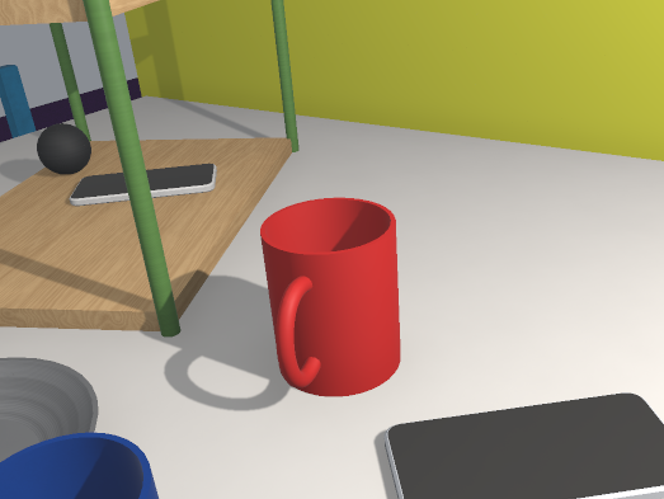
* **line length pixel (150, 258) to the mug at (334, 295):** 150 mm
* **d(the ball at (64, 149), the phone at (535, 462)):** 609 mm
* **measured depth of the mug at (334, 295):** 390 mm
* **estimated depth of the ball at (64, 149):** 755 mm
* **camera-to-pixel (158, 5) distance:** 1083 mm
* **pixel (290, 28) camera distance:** 954 mm
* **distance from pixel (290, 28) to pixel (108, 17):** 579 mm
